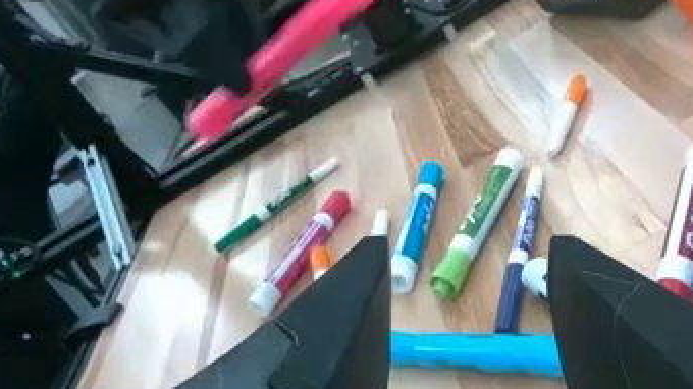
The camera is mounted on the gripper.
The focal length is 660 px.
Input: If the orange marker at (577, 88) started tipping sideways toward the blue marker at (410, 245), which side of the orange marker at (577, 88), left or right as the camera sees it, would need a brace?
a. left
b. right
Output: a. left
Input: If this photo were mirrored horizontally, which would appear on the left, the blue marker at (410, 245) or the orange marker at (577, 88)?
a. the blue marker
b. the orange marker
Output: b. the orange marker
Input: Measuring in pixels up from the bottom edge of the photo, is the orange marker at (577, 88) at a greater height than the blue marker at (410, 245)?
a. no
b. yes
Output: b. yes
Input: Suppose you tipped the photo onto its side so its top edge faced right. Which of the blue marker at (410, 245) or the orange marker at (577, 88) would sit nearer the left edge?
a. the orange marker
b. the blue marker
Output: b. the blue marker
